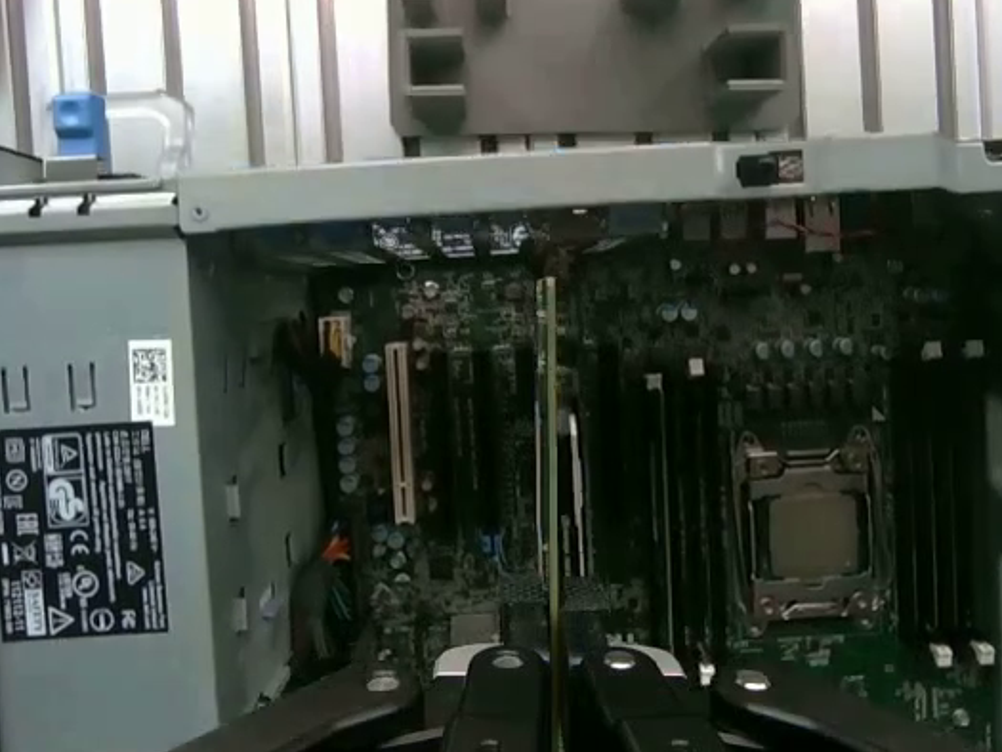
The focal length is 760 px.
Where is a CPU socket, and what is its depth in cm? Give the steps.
Location: (806, 504)
Edges: (804, 448), (813, 618)
Size in the image = sqrt((813 - 804)**2 + (618 - 448)**2) = 170 px
True size ~ 8.4 cm
Distance = focal length * true size / size in the image = 760 * 8.4 / 170 = 37.6 cm
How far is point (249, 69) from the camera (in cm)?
38.5
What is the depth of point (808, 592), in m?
0.368
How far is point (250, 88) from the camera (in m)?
0.385
